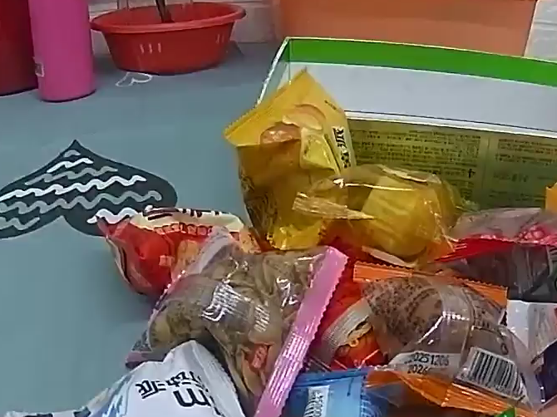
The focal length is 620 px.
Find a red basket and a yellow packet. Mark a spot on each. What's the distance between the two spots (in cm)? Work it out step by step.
Red basket: at (192, 41), depth: about 63.6 cm
Yellow packet: at (293, 139), depth: about 28.2 cm
Offset in the image plane: about 21.3 cm
Depth offset = 63.6 - 28.2 = 35.4 cm
Straight-line distance = sqrt(offset in the image plane^2 + depth offset^2) = sqrt(21.3^2 + 35.4^2) = 41.3 cm
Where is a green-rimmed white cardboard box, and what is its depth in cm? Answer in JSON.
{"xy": [506, 139], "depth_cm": 32.5}
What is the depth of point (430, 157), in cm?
33.9
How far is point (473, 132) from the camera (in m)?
0.33
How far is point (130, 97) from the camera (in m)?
0.60
